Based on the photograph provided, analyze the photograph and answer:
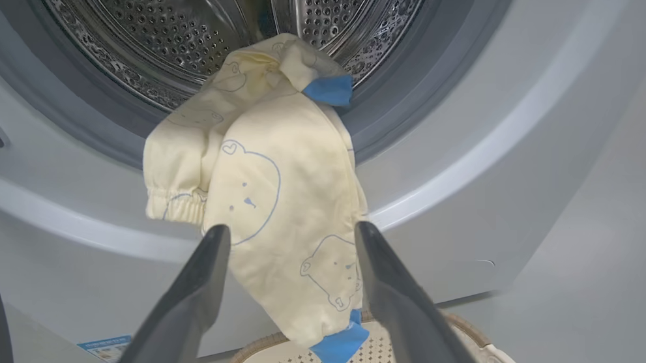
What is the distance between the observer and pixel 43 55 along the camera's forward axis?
0.17 meters

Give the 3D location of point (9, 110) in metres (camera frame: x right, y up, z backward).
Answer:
(-0.189, 0.044, -0.170)

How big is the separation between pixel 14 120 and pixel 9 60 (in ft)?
0.13

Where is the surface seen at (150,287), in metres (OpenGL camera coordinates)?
(-0.155, -0.096, -0.267)

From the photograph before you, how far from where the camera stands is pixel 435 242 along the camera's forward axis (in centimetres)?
30.2

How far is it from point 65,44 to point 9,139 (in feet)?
0.25

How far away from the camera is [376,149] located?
22.4 centimetres

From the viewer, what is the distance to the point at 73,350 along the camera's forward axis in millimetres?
331

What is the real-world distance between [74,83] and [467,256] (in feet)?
1.22

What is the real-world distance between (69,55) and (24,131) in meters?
0.06

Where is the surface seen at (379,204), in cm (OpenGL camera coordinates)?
(4.3, -1.8, -25.7)

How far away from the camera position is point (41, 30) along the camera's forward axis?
0.577 feet

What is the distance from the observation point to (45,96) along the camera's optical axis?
0.559 ft

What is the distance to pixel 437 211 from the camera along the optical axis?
0.856 feet

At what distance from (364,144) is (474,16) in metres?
0.10

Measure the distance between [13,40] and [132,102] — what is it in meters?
0.09

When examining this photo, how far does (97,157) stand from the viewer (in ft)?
0.66

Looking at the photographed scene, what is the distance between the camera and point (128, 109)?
0.23 meters

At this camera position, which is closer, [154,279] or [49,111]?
[49,111]
